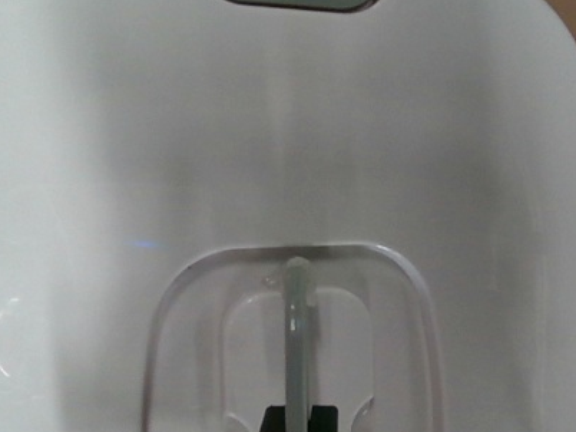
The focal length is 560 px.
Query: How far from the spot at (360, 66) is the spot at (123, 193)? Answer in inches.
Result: I get 3.9 inches.
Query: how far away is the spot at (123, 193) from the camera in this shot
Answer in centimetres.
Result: Estimated at 20.4 centimetres.
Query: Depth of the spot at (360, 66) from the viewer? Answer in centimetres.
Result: Depth: 21.1 centimetres.
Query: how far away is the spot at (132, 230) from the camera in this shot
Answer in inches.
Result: Around 8.1 inches.
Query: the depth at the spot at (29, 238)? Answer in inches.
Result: Its depth is about 7.7 inches.
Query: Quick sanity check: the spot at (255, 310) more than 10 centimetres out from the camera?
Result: yes
